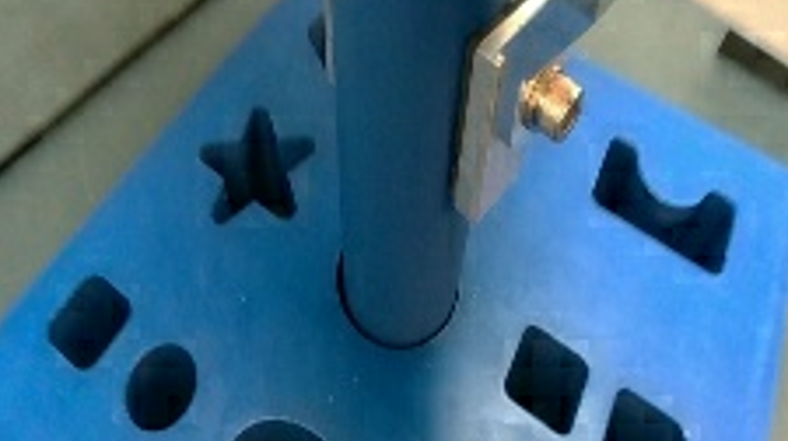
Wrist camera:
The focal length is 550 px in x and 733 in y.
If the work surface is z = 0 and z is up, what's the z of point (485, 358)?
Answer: 5.0 centimeters
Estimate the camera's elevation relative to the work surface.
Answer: 21.8 centimeters
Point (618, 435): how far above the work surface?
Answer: 2.7 centimeters
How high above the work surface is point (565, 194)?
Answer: 5.0 centimeters
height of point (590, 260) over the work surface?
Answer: 5.0 centimeters
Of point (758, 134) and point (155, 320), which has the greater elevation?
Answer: point (155, 320)
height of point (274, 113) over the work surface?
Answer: 5.0 centimeters
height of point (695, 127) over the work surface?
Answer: 5.0 centimeters
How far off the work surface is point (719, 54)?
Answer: 0.0 centimeters
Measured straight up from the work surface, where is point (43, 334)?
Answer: 5.0 centimeters
